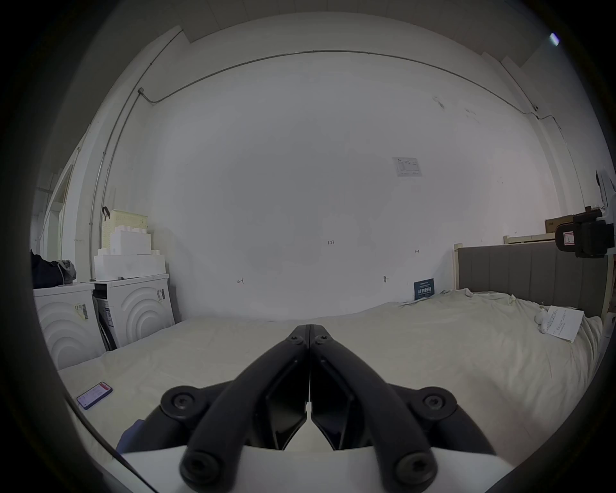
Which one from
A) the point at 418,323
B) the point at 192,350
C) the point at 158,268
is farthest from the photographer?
the point at 158,268

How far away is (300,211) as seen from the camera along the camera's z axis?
1202 millimetres

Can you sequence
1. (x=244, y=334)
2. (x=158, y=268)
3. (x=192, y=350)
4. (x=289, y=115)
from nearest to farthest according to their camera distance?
1. (x=192, y=350)
2. (x=244, y=334)
3. (x=158, y=268)
4. (x=289, y=115)

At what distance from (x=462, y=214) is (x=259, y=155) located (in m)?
1.706

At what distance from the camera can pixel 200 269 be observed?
48.19 inches

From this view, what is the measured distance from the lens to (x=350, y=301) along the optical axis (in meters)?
1.161

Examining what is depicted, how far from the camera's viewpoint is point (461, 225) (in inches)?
44.98

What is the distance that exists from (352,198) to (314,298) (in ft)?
2.375

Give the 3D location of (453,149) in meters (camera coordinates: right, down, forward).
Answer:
(1.342, -0.903, 1.164)

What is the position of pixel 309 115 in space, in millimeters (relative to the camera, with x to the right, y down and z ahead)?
(3, -1075, 1228)

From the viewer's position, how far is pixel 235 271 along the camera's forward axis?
3.962 ft

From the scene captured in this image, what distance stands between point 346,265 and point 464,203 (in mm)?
1182

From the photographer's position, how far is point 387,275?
115.9cm

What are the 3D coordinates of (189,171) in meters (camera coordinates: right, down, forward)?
(-1.028, -0.653, 1.263)

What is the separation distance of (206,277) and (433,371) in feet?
4.681

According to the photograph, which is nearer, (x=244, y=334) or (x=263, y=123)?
(x=244, y=334)

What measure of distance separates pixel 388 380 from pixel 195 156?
191.0cm

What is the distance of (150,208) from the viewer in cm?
127.6

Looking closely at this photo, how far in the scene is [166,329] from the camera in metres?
0.829

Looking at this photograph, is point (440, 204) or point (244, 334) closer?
point (244, 334)

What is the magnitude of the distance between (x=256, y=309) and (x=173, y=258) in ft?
2.752

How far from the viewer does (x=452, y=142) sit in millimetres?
1166
